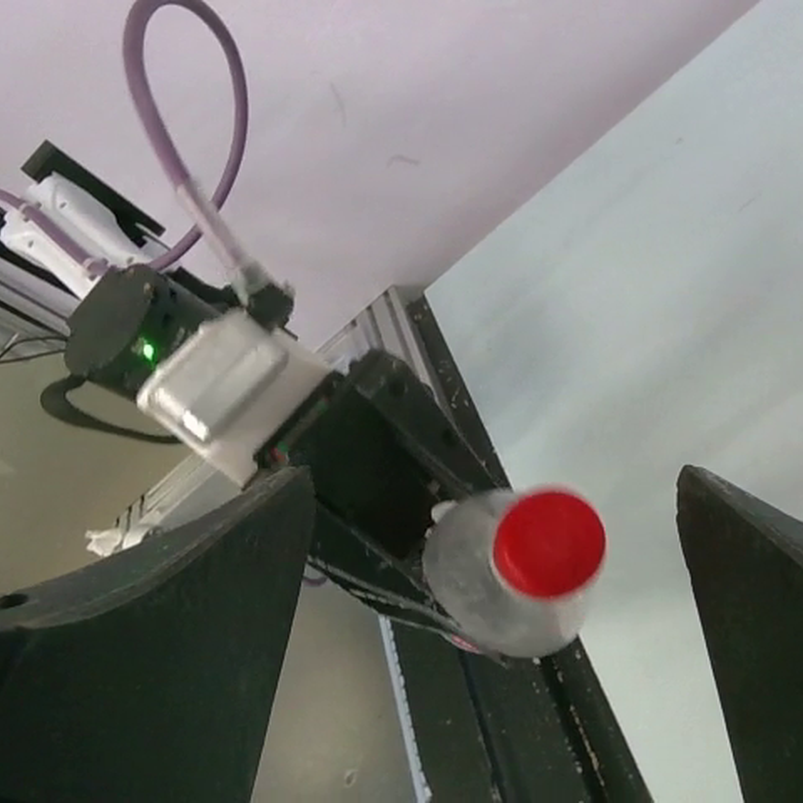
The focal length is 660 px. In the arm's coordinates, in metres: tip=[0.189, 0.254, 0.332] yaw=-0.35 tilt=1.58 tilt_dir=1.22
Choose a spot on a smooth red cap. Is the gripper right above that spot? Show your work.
Smooth red cap: pixel (549, 547)
Spot straight below the gripper: (591, 560)
Error right in the picture ≈ -0.009 m
Error up in the picture ≈ 0.004 m
Picture right, in the arm's axes = (cos(yaw), sin(yaw)) = (cos(-0.35), sin(-0.35)) = (0.939, -0.343)
Picture up, in the arm's axes = (-sin(yaw), cos(yaw)) = (0.343, 0.939)
Move = error right × picture right + error up × picture up = -0.009 × (0.939, -0.343) + 0.004 × (0.343, 0.939) = (-0.007, 0.007) m
New position = tip + move = (0.189, 0.254) + (-0.007, 0.007) = (0.182, 0.261) m
Distance to move = √((-0.007)² + 0.007²) = 0.010 m
Lined up (within 0.02 m)? 0.010 < 0.02, so yes
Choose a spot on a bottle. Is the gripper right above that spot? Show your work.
Bottle: pixel (512, 561)
Spot straight below the gripper: (591, 560)
Error right in the picture ≈ -0.018 m
Error up in the picture ≈ 0.001 m
Picture right, in the arm's axes = (cos(yaw), sin(yaw)) = (cos(-0.35), sin(-0.35)) = (0.939, -0.343)
Picture up, in the arm's axes = (-sin(yaw), cos(yaw)) = (0.343, 0.939)
Move = error right × picture right + error up × picture up = -0.018 × (0.939, -0.343) + 0.001 × (0.343, 0.939) = (-0.017, 0.007) m
New position = tip + move = (0.189, 0.254) + (-0.017, 0.007) = (0.172, 0.261) m
Distance to move = √((-0.017)² + 0.007²) = 0.018 m
Lined up (within 0.02 m)? 0.018 < 0.02, so yes
